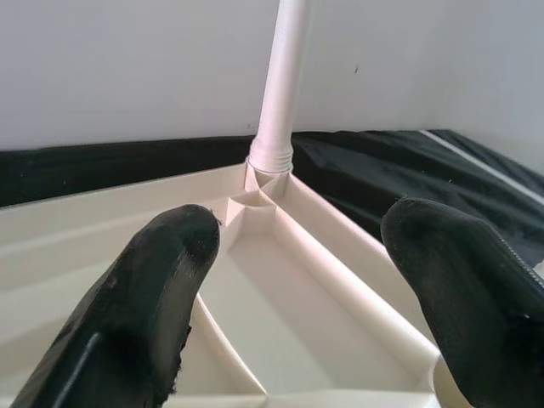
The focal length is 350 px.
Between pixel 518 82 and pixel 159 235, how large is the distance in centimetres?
102.8

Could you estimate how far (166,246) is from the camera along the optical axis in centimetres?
7.3

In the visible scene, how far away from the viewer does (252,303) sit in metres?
0.303

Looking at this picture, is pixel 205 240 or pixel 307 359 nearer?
pixel 205 240

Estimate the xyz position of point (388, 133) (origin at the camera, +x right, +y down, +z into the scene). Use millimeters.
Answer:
(254, -156, 778)

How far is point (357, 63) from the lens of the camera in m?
0.647

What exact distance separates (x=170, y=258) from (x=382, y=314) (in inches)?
10.57

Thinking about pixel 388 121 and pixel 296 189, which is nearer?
pixel 296 189

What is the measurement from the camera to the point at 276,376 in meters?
0.247

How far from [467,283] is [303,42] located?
292mm

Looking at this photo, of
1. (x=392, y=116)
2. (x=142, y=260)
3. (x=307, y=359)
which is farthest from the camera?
(x=392, y=116)

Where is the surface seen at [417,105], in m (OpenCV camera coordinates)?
(0.333, -0.228, 0.806)

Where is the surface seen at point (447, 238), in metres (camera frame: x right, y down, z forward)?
(0.037, 0.007, 0.073)

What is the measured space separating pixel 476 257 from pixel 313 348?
0.234m

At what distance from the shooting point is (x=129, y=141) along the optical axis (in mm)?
481

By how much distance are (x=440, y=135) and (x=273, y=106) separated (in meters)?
0.638

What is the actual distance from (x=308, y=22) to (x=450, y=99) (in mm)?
657

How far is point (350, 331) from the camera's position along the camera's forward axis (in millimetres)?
289

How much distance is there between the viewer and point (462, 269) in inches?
2.67

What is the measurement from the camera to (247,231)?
1.219 feet

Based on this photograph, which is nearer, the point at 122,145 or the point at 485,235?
the point at 485,235

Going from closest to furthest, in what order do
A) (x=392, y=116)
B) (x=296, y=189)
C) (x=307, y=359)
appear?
(x=307, y=359)
(x=296, y=189)
(x=392, y=116)

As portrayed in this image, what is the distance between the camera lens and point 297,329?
11.33 inches
